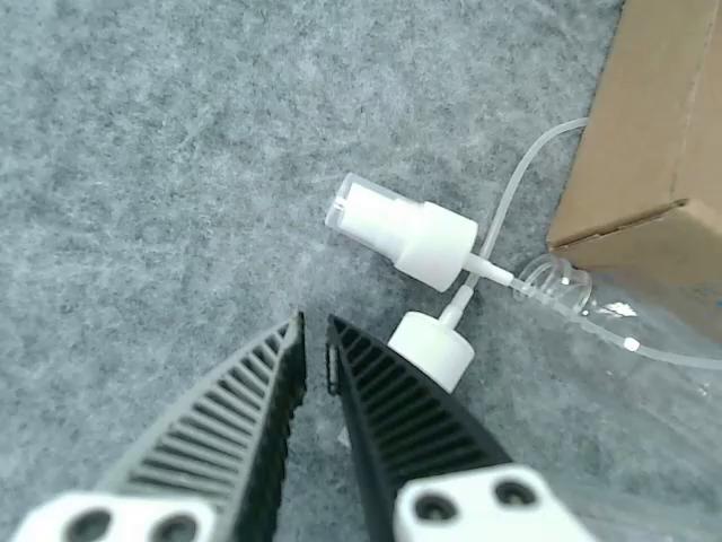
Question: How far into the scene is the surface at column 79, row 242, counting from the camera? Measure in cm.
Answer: 14.2 centimetres

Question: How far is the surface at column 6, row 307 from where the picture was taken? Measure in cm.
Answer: 13.6 centimetres

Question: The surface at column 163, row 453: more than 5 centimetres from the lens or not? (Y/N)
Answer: Y

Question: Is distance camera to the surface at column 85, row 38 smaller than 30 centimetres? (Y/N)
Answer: Y

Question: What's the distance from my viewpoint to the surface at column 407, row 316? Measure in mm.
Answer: 143 millimetres

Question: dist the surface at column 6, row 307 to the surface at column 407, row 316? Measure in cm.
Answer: 10.8 centimetres

